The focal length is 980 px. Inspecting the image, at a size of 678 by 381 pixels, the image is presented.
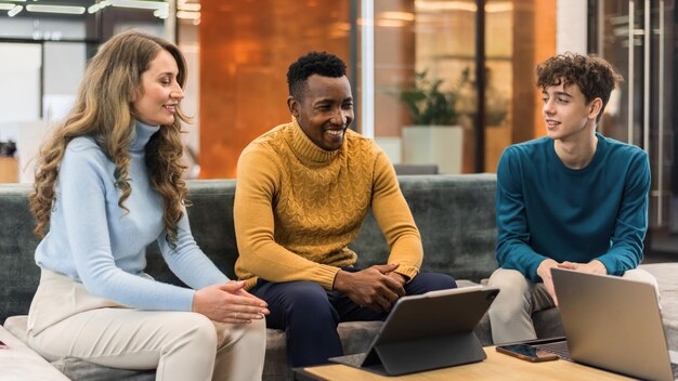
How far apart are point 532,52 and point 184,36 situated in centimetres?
331

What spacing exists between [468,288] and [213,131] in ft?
22.7

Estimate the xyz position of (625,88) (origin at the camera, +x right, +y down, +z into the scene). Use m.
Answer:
(2.22, -0.79, 7.63)

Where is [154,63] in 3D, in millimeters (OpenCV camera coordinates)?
(-486, -335, 2592)

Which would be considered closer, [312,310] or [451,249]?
[312,310]

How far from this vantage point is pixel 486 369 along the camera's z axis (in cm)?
210

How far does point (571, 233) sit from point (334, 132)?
2.79ft

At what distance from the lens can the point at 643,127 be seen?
24.7 ft

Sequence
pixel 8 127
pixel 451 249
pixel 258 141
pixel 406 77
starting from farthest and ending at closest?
pixel 406 77 → pixel 8 127 → pixel 451 249 → pixel 258 141

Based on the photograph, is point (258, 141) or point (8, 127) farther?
point (8, 127)

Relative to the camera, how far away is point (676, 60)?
738 cm

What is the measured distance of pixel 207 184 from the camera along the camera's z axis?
10.7 ft

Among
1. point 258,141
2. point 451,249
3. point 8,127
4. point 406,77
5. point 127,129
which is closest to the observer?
point 127,129

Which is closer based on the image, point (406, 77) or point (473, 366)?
point (473, 366)

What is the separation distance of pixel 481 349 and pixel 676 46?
5823 millimetres

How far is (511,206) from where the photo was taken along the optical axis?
126 inches

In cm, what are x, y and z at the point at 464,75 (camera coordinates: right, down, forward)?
(122, -112, 958)

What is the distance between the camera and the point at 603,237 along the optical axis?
3184 mm

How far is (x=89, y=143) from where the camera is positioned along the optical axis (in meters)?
2.50

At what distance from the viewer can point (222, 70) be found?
8.94 m

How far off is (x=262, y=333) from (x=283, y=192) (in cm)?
61

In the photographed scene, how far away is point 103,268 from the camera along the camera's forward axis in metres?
2.37

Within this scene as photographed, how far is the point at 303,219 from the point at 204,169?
593 centimetres
